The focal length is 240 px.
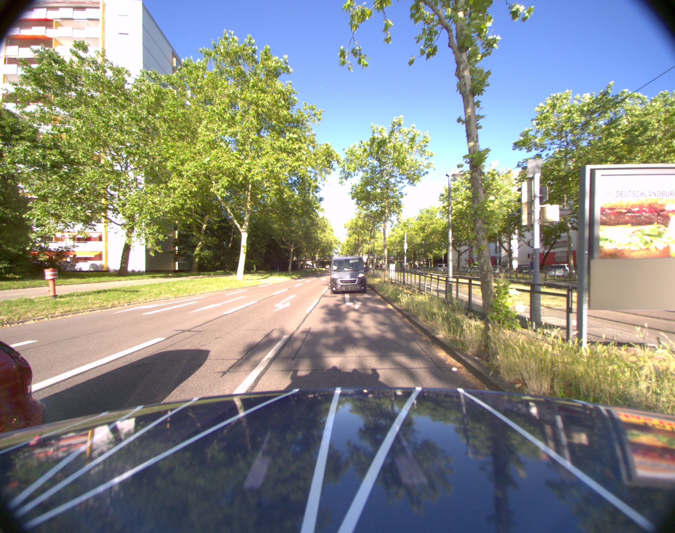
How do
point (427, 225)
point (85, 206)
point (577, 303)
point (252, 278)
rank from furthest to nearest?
point (427, 225) > point (252, 278) > point (85, 206) > point (577, 303)

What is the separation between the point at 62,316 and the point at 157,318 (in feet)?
10.9

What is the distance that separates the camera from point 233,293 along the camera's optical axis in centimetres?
1645

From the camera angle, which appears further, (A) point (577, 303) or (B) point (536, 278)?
(B) point (536, 278)

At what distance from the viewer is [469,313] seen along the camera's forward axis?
637 cm

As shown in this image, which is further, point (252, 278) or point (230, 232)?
point (230, 232)

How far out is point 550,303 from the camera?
12.6ft

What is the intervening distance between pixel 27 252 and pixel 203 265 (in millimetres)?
20783

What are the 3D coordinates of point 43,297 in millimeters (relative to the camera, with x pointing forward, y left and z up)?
(10802, 13472, -1285)

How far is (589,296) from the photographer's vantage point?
10.5ft

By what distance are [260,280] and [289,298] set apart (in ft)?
47.1

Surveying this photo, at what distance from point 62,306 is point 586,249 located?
15494mm

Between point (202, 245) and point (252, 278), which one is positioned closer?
point (252, 278)

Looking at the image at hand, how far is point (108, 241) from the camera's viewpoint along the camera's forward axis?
34.4 meters

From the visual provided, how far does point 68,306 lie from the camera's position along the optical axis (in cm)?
937

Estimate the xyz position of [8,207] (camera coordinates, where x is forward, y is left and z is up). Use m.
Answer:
(13.65, 19.03, 3.55)

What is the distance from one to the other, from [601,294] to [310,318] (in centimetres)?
665

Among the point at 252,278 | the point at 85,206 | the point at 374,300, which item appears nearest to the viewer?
the point at 374,300

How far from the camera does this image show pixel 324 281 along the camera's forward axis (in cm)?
2654

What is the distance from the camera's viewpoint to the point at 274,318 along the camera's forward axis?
8.18 m

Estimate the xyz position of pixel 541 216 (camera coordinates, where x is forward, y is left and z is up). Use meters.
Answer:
(5.57, -4.76, 1.24)

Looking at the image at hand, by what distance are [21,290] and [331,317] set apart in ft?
56.1

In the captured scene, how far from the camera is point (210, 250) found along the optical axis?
36.1 metres
